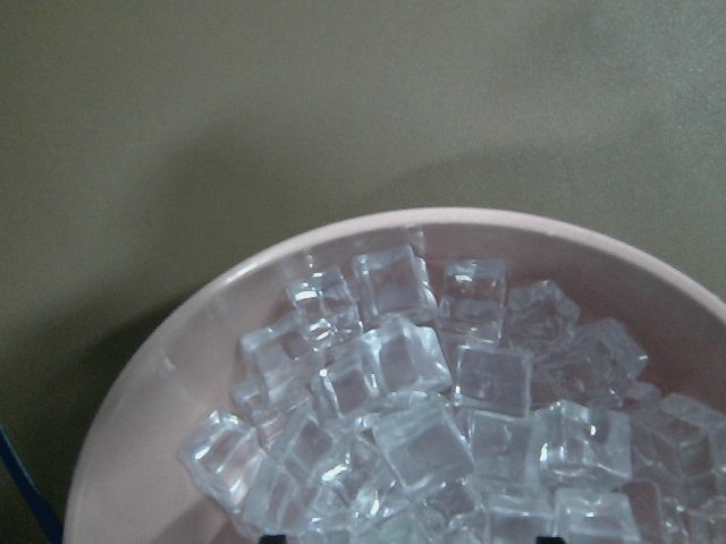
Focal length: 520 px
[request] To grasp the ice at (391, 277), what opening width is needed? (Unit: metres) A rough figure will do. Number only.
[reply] 0.02
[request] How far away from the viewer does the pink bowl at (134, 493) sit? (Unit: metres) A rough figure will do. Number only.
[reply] 0.16
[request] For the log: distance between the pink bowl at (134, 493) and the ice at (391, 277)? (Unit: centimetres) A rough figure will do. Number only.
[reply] 10
